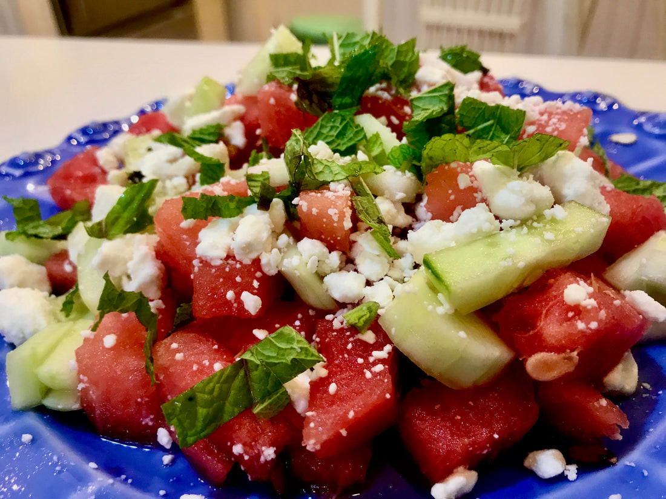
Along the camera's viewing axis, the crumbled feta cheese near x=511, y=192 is 16 cm out.
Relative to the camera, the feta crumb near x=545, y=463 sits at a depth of 16 cm.
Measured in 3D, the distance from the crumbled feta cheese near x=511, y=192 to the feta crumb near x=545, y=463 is 6 cm.
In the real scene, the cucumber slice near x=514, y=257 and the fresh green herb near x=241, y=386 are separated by 6 cm, point to point.
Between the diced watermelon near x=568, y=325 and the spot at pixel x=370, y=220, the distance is 5 cm.
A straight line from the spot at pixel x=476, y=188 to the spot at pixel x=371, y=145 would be 4 cm long.
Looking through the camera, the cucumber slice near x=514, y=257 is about 16 cm away.
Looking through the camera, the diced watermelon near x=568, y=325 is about 15 cm away.
